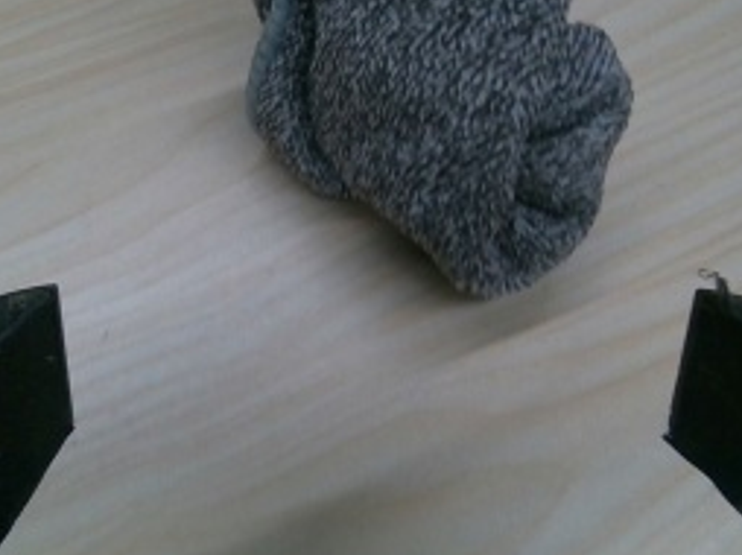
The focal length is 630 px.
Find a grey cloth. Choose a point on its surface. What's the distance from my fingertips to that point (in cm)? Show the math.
Where the fingertips would meet: at (370, 314), depth ≈ 11.2 cm
Grey cloth: at (439, 100), depth ≈ 13.2 cm
Forward = object depth − fingertip depth = 13.2 − 11.2 = 2.0 cm
Right of the fingertips ≈ 1.6 cm
Down from the fingertips ≈ -4.3 cm
Distance = √(forward² + right² + down²) = √(2.0² + 1.6² + (-4.3)²) = 5.0 cm
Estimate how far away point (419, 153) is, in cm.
13.8
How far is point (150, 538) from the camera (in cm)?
14.1
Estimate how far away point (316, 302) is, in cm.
16.7
